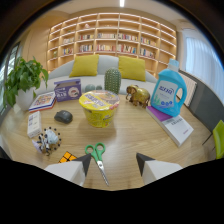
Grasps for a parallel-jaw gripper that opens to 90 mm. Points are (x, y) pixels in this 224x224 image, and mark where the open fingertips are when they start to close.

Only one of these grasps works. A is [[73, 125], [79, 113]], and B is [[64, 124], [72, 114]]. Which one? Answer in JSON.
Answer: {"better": "B", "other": "misses"}

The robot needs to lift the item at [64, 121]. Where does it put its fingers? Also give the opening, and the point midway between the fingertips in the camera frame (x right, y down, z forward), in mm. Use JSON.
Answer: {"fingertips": [[58, 123], [73, 114]], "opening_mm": 84, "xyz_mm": [-195, 26, 335]}

